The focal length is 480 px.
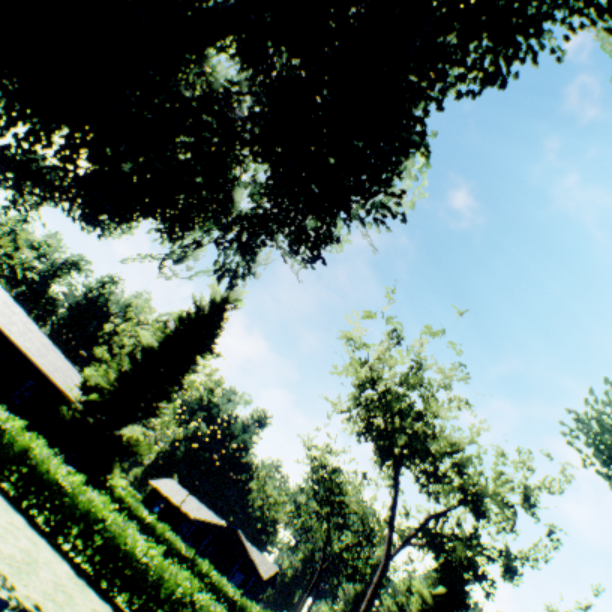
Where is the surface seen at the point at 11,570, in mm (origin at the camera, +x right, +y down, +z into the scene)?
(-6926, 6130, 12526)

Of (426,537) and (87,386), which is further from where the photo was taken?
(87,386)

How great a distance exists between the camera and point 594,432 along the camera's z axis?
57.7ft

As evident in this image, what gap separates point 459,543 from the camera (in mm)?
34418

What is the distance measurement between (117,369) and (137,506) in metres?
12.3

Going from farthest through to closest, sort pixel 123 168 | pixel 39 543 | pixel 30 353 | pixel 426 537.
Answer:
1. pixel 30 353
2. pixel 426 537
3. pixel 123 168
4. pixel 39 543

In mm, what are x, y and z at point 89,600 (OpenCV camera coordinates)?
(-6309, 8500, 15542)

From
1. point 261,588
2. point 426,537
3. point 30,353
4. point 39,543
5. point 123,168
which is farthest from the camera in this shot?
point 261,588

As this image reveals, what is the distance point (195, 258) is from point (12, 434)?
1072cm

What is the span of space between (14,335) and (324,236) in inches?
934

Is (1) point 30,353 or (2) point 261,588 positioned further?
(2) point 261,588

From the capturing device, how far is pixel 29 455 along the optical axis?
2077 centimetres

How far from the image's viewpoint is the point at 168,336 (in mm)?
41772

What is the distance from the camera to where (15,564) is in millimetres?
13183

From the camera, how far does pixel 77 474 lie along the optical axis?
2029cm

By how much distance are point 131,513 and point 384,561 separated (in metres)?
23.9

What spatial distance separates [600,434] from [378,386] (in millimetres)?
19794

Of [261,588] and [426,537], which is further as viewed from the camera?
[261,588]

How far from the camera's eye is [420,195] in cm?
1866

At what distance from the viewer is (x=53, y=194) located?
21.2 meters

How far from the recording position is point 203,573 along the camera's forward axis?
41110 millimetres

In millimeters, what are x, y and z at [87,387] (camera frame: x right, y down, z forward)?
(-16666, 5934, 38812)

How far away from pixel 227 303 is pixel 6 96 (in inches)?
1106
